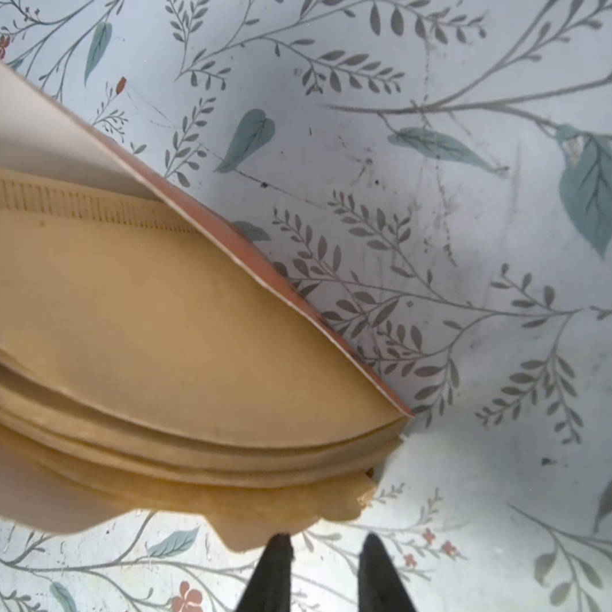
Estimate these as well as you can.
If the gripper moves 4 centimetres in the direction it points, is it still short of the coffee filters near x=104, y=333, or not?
no
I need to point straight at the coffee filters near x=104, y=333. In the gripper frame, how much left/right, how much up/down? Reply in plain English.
To center the coffee filters near x=104, y=333 on the tool axis, the gripper moves 4.8 centimetres left and 4.9 centimetres up.
